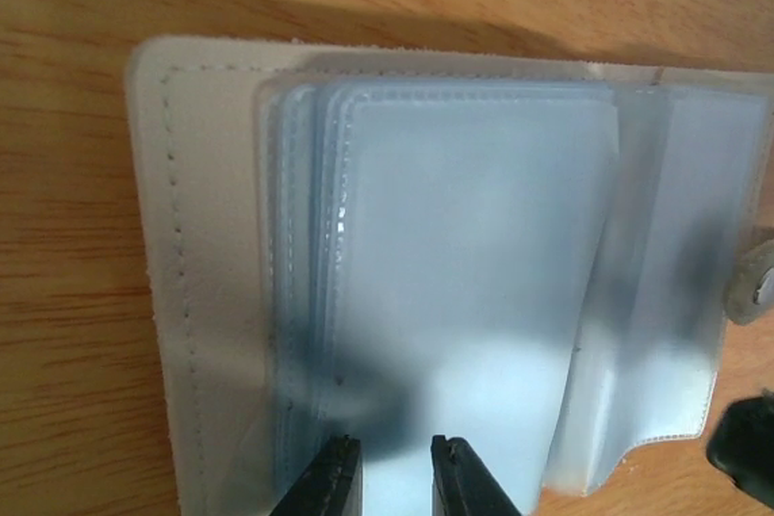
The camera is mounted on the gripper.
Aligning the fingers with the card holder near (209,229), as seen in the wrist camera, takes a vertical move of 5 centimeters up.
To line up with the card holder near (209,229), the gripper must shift left.
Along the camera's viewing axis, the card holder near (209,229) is 7 centimeters out.
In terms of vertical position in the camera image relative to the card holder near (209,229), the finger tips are further down.
